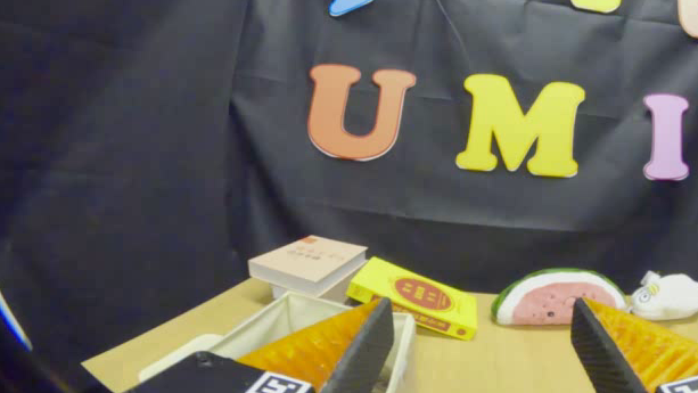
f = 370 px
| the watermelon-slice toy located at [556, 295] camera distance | 65 centimeters |
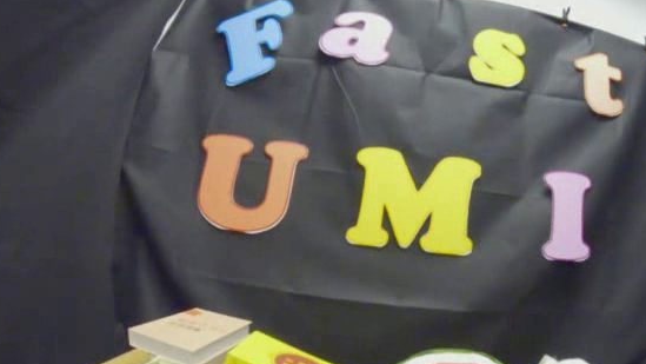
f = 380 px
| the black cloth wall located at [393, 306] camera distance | 98 centimeters |
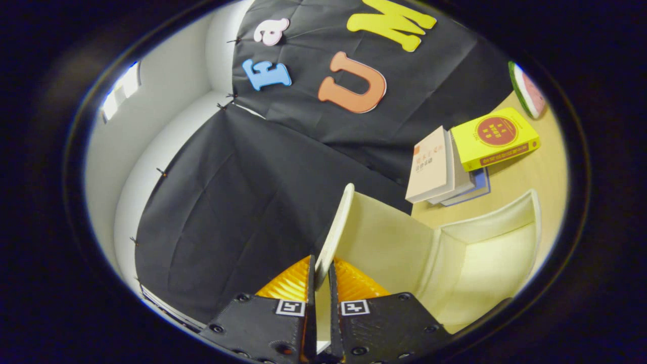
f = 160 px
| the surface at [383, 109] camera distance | 68 centimeters |
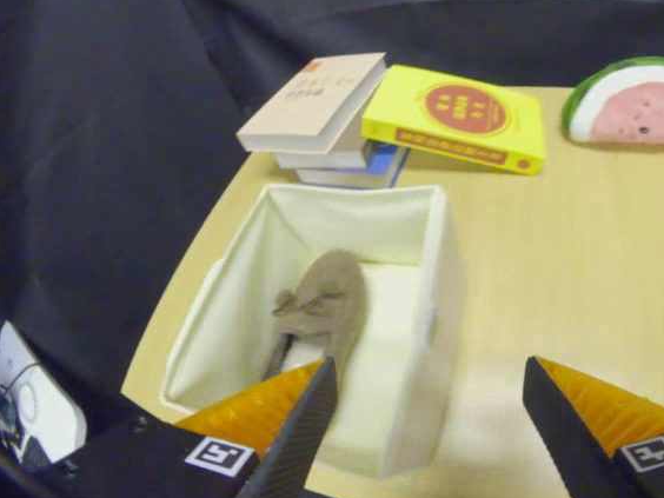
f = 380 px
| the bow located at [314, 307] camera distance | 39 centimeters |
